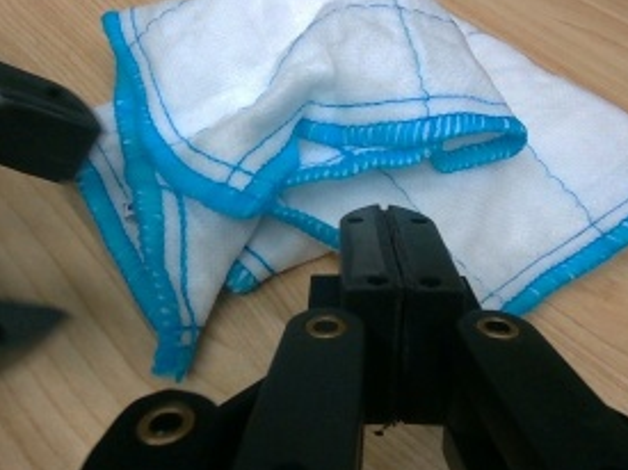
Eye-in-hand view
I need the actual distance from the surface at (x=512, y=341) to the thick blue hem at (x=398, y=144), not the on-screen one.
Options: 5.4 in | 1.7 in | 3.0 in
3.0 in
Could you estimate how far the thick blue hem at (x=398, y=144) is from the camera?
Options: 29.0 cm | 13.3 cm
13.3 cm
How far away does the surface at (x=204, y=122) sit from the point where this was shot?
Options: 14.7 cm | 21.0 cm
14.7 cm
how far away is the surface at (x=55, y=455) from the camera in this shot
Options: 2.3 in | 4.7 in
4.7 in
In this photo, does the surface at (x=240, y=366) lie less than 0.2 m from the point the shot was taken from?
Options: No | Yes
Yes
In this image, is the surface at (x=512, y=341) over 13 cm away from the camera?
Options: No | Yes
No
